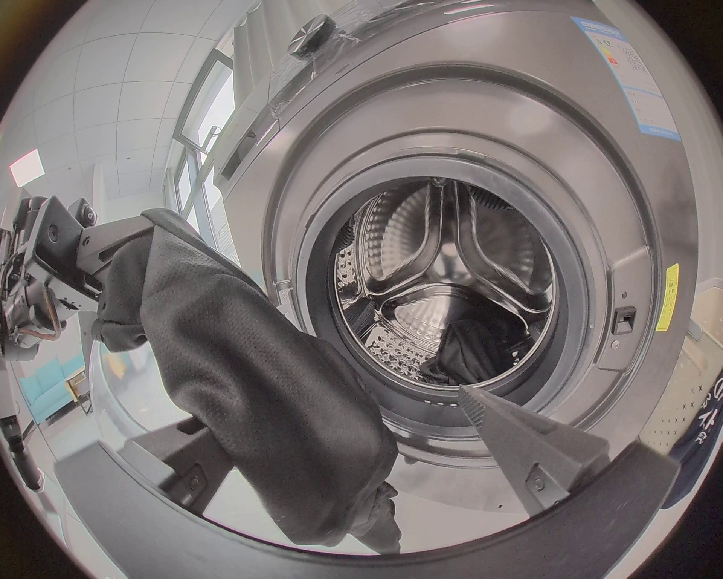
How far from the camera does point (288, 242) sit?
0.24 metres

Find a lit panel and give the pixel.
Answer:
(25, 168)

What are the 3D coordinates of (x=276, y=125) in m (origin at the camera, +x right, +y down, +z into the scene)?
(-0.098, -0.186, 0.171)

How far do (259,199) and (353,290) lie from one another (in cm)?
35.7

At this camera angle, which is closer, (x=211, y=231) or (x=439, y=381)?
(x=439, y=381)

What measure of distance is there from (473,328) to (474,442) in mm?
218

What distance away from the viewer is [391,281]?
1.691 ft

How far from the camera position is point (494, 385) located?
0.708 ft

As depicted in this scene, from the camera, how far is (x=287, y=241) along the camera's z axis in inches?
9.48

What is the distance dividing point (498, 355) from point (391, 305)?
30.2cm

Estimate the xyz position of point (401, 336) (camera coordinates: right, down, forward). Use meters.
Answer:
(0.103, 0.128, 0.512)

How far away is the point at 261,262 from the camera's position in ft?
0.92

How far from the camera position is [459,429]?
0.621 ft

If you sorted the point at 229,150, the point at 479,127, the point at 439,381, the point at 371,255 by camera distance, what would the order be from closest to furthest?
1. the point at 479,127
2. the point at 229,150
3. the point at 439,381
4. the point at 371,255

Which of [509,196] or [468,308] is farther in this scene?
[468,308]

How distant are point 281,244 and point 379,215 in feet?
1.00

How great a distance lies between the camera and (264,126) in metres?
0.18

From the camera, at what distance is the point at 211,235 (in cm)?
200.8
